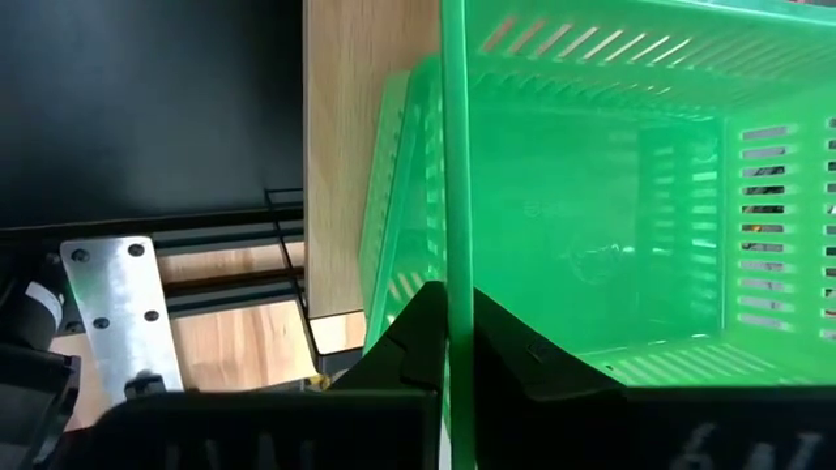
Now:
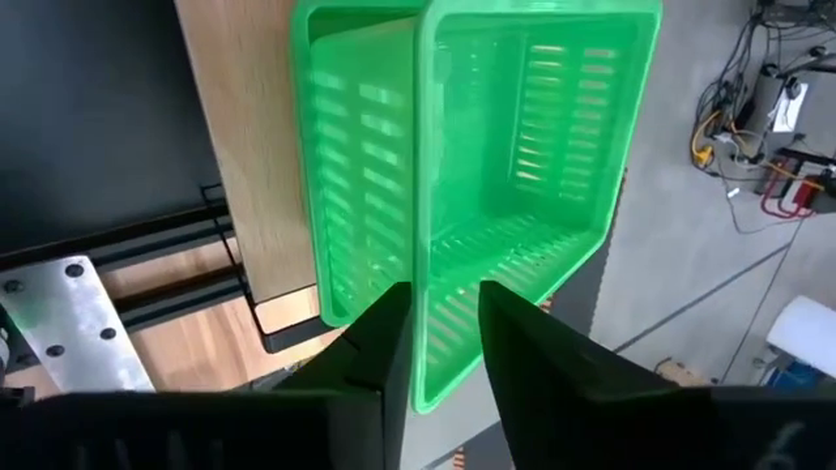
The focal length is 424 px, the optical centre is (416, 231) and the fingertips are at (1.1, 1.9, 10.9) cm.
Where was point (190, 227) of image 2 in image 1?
[250, 227]
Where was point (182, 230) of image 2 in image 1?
[242, 228]
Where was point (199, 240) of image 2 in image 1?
[258, 240]
